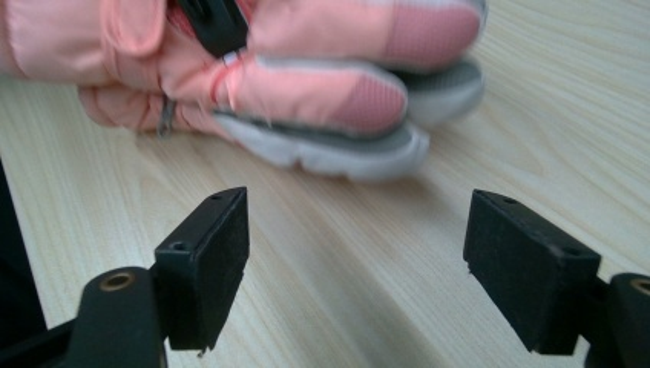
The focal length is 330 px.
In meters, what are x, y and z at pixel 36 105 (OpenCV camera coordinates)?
(-0.207, -0.057, 0.238)

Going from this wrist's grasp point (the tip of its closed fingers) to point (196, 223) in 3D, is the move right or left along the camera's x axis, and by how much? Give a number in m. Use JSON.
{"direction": "left", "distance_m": 0.039}

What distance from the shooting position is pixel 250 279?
158mm

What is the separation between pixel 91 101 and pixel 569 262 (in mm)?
226

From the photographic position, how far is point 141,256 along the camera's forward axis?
0.17m

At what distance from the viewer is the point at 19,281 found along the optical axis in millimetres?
244

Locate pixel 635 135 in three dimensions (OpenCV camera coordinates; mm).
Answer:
(166, -26, 177)

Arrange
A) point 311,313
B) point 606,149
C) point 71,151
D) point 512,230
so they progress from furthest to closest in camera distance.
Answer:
1. point 71,151
2. point 606,149
3. point 311,313
4. point 512,230

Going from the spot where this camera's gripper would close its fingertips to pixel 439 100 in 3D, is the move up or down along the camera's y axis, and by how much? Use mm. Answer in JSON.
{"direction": "up", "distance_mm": 42}

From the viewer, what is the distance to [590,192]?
0.16 meters

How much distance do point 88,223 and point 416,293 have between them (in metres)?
0.18

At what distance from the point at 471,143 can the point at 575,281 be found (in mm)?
130

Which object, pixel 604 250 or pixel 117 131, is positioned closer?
pixel 604 250

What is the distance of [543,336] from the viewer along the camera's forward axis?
0.07m

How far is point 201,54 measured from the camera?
0.16 metres

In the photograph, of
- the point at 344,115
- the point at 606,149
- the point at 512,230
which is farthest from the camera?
the point at 606,149

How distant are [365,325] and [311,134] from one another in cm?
8.7

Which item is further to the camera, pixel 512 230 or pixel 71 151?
pixel 71 151

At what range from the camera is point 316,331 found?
0.14 meters

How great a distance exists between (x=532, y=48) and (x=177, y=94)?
223mm

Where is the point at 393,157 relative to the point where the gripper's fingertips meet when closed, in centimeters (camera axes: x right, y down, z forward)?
(2.1, -1.8, 3.0)

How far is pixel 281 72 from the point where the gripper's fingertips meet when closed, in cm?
6.0

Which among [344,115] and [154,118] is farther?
[154,118]

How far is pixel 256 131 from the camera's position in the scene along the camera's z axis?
6.38 inches

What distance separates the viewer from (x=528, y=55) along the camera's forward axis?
215 millimetres

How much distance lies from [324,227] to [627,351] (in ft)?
0.41

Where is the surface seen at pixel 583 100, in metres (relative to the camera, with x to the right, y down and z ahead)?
(0.151, -0.049, 0.193)
